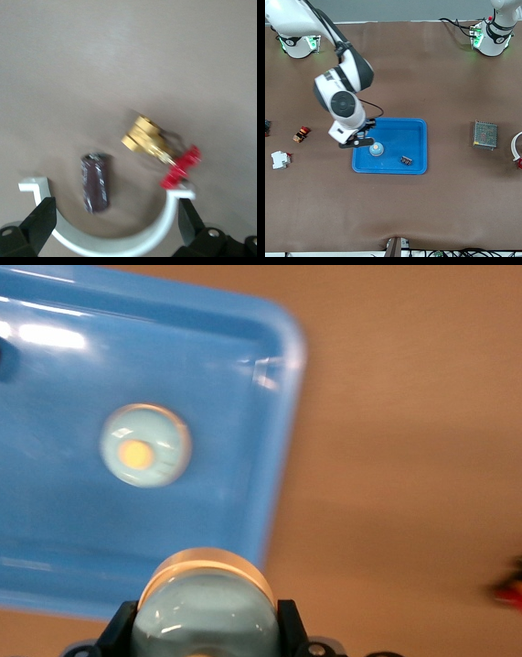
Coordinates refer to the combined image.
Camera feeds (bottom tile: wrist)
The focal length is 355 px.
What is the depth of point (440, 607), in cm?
33.9
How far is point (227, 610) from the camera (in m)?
0.125
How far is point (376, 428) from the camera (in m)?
0.289
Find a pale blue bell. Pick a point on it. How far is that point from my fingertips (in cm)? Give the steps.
Where the fingertips would meet: at (208, 615), depth ≈ 16.4 cm
Pale blue bell: at (203, 619), depth ≈ 12.3 cm
Forward = object depth − fingertip depth = 12.3 − 16.4 = -4.1 cm
Right of the fingertips ≈ 0.1 cm
Down from the fingertips ≈ -1.4 cm
Straight-line distance = √(forward² + right² + down²) = √((-4.1)² + 0.1² + (-1.4)²) = 4.3 cm
